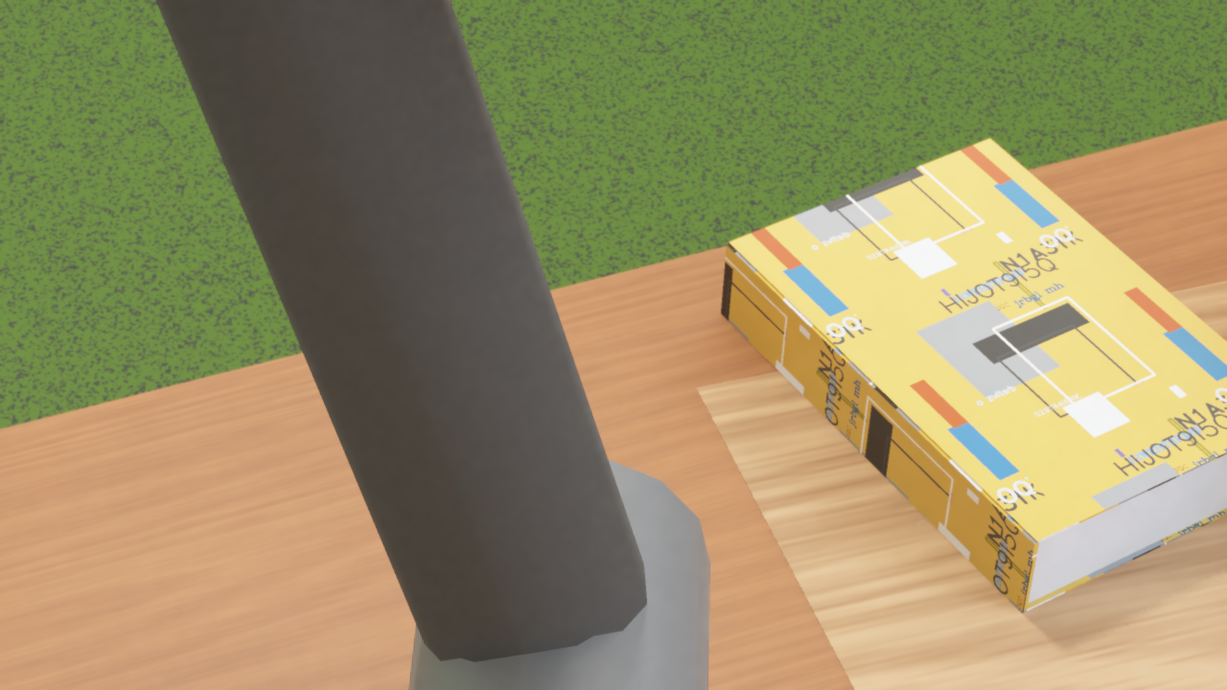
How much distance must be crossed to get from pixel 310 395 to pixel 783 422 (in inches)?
6.80

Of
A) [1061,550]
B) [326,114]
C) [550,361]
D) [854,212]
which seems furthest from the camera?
[854,212]

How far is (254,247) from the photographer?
8.755ft

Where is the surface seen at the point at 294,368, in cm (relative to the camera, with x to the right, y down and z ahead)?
(-11.7, 0.9, 116.7)

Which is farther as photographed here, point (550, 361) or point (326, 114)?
point (550, 361)

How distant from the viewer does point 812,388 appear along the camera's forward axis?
3.802 feet

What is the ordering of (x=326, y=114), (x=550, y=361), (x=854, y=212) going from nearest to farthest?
(x=326, y=114), (x=550, y=361), (x=854, y=212)

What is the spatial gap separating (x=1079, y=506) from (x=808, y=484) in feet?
0.339

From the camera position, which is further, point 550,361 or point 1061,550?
point 1061,550

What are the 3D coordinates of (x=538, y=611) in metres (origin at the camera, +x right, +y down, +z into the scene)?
(-0.021, 0.074, 0.876)

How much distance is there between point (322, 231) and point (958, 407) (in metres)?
0.383

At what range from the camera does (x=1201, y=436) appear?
1108mm

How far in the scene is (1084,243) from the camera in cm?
118.4

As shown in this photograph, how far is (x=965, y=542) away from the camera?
1.104 metres

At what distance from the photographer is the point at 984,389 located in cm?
112.2

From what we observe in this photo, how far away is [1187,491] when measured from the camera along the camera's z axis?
1.107 metres

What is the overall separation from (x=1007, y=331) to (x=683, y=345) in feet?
0.403

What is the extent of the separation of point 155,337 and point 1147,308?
153.0 centimetres

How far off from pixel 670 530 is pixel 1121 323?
10.88 inches

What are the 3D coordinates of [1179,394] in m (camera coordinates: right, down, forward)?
(0.200, 0.017, 1.124)

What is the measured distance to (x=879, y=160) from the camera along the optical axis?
279.2cm

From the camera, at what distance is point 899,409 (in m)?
1.113

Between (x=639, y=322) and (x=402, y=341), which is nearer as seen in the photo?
(x=402, y=341)
